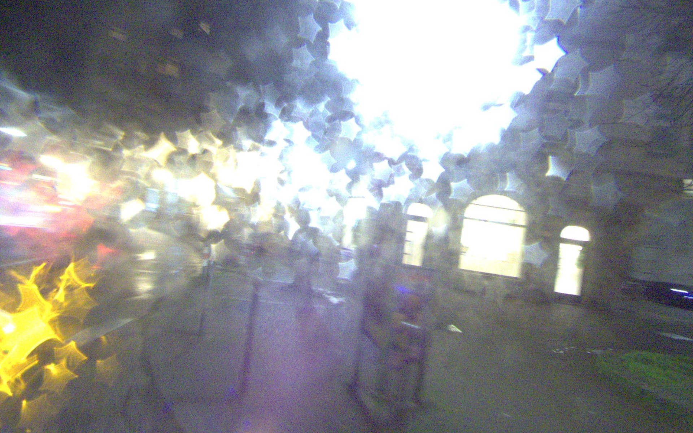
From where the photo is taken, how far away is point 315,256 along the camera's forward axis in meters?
7.41

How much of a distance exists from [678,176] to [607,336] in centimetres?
817

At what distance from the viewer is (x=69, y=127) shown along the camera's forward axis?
27.5 m

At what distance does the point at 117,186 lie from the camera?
33347 millimetres

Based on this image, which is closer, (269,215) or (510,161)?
(510,161)

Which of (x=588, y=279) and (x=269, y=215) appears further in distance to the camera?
(x=269, y=215)

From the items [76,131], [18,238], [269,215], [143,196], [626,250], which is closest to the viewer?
[18,238]

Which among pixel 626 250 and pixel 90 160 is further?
pixel 90 160

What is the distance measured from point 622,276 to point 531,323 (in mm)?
6007

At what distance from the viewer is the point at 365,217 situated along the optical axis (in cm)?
1322

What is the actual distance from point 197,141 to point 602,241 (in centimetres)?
2809

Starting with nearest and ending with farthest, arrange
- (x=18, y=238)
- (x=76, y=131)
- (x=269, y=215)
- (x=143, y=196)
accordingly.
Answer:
(x=18, y=238) → (x=269, y=215) → (x=76, y=131) → (x=143, y=196)

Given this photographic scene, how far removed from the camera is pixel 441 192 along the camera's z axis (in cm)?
1242

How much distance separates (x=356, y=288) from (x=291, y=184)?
12445mm

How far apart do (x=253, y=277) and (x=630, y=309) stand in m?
14.6

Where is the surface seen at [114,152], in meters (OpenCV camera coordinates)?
(-21.71, -6.60, 33.19)

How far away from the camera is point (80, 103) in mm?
33958

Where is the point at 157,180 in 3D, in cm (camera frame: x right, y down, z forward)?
(-1699, -387, 3170)

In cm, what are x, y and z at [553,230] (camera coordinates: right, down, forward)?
(712, 13, 1236)

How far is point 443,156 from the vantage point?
489 inches

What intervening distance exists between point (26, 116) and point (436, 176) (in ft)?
70.6

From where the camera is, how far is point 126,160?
32396mm

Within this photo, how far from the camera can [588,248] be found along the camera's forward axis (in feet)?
41.0
